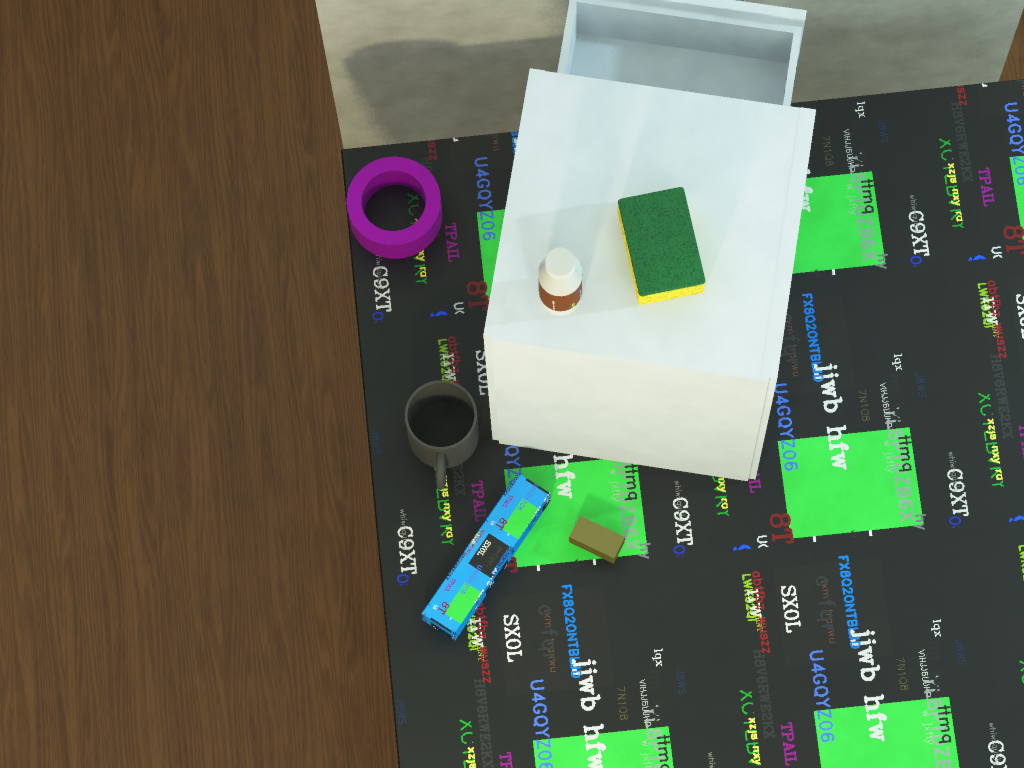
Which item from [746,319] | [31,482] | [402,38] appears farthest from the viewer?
[31,482]

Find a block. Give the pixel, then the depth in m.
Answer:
[596, 539], 3.564 m

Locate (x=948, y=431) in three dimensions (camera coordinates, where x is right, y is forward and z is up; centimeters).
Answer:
(50.7, 362.1, -5.5)

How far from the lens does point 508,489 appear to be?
357.2 centimetres

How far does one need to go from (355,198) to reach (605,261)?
1.623 feet

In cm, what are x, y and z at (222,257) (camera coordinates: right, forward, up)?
(-42.5, 457.4, 18.6)

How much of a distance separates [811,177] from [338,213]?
1068 millimetres

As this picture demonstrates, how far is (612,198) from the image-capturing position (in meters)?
3.29

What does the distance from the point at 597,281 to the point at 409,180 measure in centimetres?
49.9

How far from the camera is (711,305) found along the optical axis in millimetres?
3255

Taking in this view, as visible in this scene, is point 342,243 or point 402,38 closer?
point 402,38

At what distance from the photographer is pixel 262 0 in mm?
4693

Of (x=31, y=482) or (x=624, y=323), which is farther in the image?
(x=31, y=482)

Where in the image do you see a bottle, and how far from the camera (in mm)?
[560, 282], 3172 mm

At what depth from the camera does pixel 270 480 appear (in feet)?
14.68

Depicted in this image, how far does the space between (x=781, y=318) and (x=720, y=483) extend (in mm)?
405

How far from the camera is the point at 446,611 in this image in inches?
139.06

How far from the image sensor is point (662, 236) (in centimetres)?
324.1

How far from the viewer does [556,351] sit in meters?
3.25
